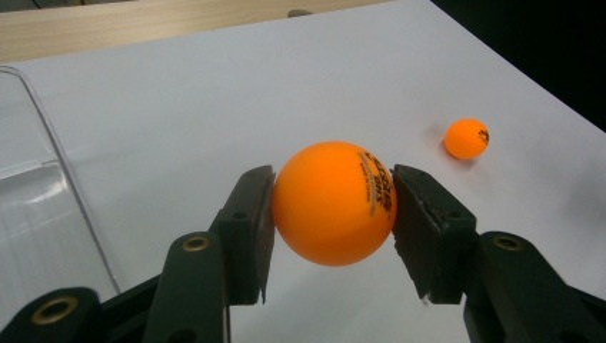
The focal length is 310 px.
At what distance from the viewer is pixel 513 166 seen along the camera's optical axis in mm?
338

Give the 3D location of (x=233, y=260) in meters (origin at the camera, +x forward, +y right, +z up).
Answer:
(0.072, -0.016, -0.021)

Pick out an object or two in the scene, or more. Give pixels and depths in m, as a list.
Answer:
- orange ball (333, 202): 0.074 m

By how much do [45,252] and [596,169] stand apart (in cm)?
54.8

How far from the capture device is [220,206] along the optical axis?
0.224m

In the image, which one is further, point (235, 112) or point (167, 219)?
point (235, 112)

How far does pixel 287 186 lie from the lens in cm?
8.3

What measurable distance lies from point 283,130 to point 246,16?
0.212m

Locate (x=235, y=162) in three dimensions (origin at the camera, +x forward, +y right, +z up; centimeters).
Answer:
(24.7, -5.4, 0.8)

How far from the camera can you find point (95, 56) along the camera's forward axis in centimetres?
26.9

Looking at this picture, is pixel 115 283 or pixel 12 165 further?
pixel 12 165

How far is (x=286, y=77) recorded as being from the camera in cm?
32.0

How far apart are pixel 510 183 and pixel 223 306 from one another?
13.88 inches

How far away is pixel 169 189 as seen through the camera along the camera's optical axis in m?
0.220

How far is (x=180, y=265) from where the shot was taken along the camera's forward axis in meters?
0.061

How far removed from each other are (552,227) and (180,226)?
0.339 m

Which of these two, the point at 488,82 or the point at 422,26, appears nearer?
the point at 488,82

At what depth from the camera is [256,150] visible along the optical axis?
259 millimetres
